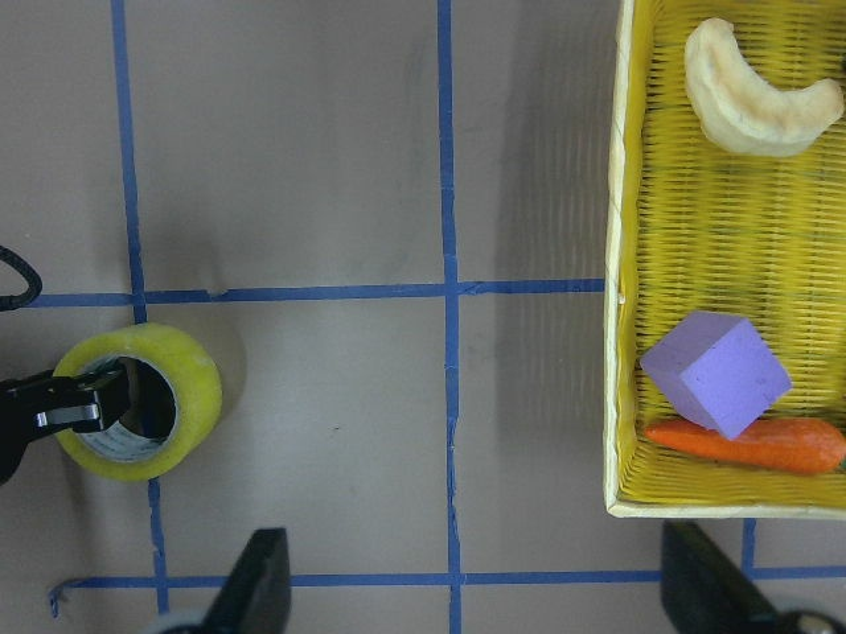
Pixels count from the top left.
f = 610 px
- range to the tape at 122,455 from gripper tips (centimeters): 37.8
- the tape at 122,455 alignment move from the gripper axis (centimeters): 23.9 left / 7.3 down
